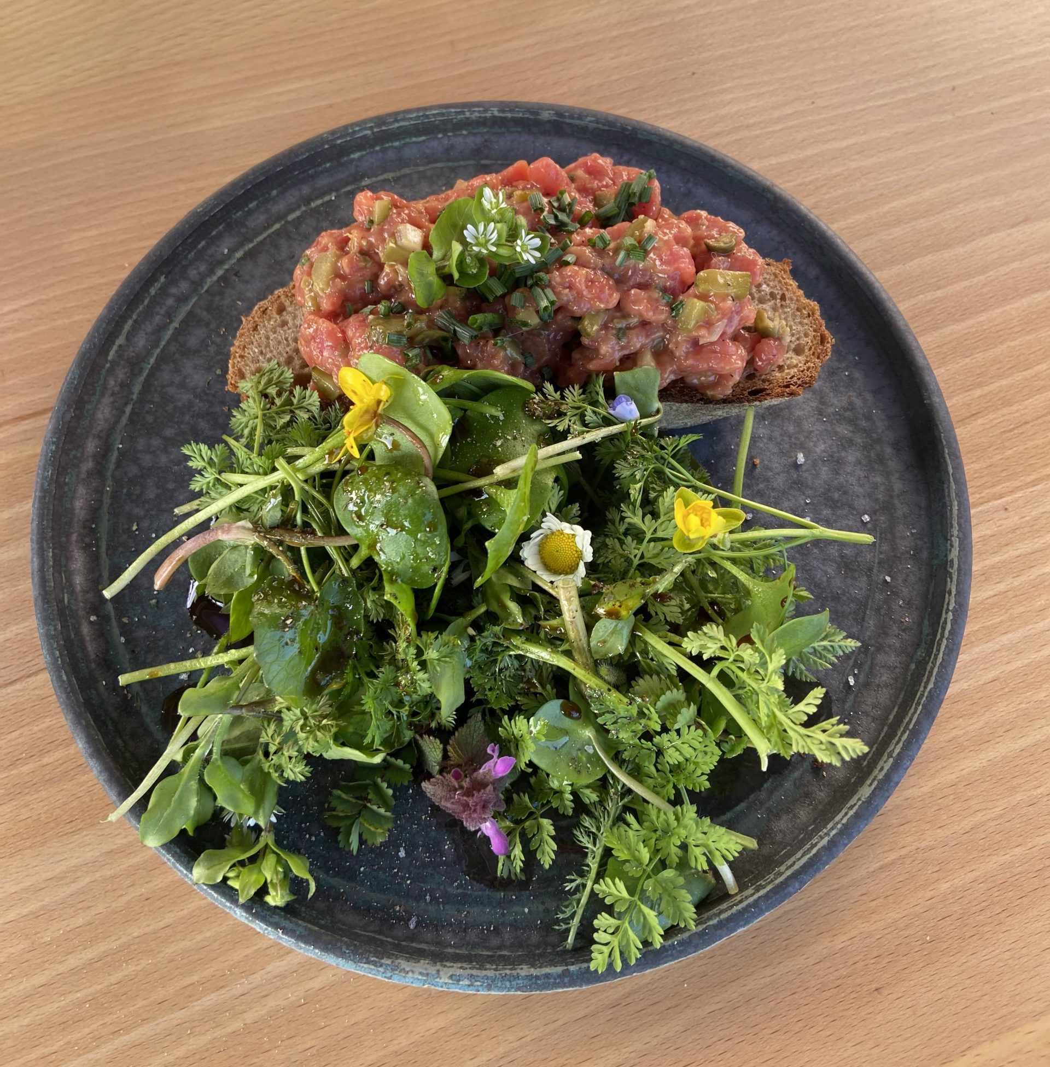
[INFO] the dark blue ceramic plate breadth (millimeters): 252
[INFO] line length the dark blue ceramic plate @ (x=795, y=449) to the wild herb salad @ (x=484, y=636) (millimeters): 117
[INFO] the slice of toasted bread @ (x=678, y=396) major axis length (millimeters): 167
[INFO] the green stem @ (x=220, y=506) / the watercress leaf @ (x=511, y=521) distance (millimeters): 71
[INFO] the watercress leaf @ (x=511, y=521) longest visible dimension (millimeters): 34
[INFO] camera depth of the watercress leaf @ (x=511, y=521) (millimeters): 219
